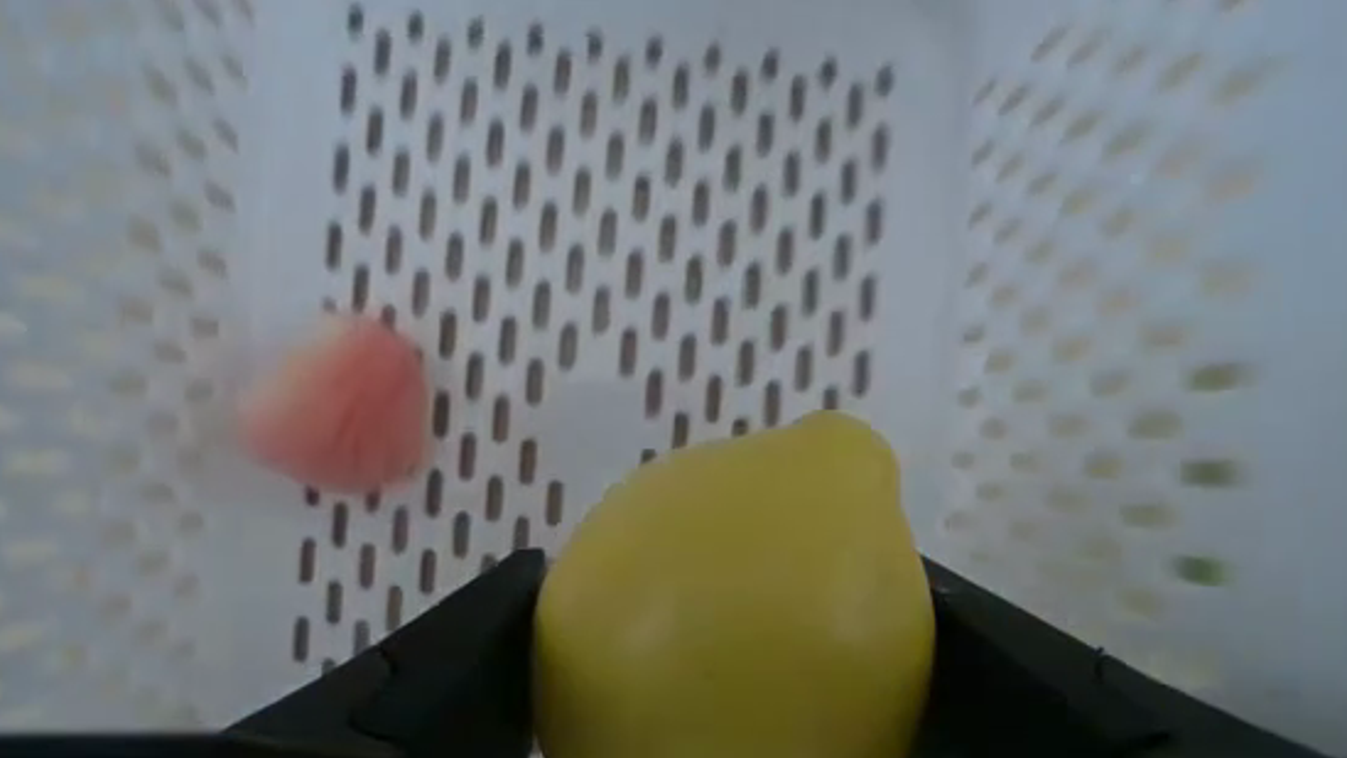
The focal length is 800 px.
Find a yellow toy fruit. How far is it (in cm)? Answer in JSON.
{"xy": [737, 614], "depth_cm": 7.5}
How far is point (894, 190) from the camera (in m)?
0.148
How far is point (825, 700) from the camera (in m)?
0.075
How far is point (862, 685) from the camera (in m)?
0.076
